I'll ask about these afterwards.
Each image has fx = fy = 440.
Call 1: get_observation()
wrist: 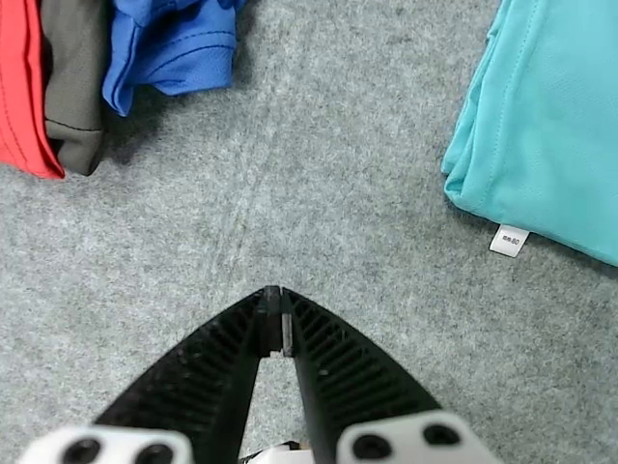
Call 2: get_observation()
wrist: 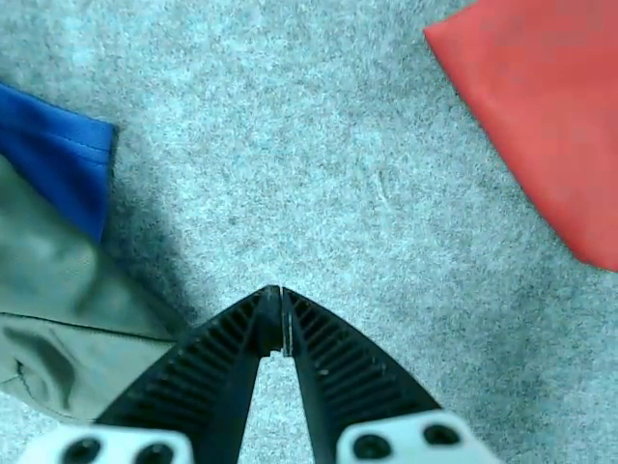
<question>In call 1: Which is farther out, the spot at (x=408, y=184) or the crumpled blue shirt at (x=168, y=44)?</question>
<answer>the spot at (x=408, y=184)</answer>
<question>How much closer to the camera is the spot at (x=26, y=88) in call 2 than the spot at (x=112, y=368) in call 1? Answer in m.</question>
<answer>0.041 metres</answer>
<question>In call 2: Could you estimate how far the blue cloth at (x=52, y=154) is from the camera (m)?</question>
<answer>approx. 0.196 metres</answer>
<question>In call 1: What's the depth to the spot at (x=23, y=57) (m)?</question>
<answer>approx. 0.174 metres</answer>
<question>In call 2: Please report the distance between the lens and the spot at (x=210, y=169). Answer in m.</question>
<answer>approx. 0.202 metres</answer>
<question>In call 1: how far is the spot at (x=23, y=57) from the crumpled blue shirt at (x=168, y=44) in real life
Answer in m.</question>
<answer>approx. 0.056 metres</answer>
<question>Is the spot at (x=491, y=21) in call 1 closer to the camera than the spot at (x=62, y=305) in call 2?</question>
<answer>no</answer>
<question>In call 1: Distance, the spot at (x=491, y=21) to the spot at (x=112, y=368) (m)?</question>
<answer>approx. 0.260 metres</answer>
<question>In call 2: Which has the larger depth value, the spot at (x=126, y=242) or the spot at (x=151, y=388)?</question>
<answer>the spot at (x=126, y=242)</answer>
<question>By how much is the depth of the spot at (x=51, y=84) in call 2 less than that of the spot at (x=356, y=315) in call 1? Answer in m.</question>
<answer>0.032 metres</answer>
